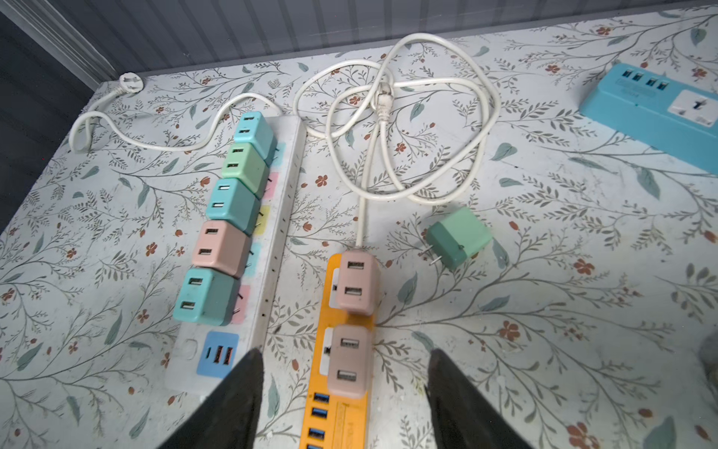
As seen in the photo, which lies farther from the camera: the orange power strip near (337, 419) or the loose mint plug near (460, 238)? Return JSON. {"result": "loose mint plug"}
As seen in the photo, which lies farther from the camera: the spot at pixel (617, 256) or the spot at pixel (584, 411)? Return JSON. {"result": "spot at pixel (617, 256)"}
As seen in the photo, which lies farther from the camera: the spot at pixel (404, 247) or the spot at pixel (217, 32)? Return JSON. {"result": "spot at pixel (217, 32)"}
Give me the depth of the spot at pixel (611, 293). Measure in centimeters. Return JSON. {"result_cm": 22.1}
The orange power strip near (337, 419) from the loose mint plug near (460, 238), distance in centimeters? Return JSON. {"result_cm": 17.6}
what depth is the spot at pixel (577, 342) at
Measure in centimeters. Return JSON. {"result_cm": 21.1}
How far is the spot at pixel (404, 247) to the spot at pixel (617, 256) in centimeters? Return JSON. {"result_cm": 19.2}
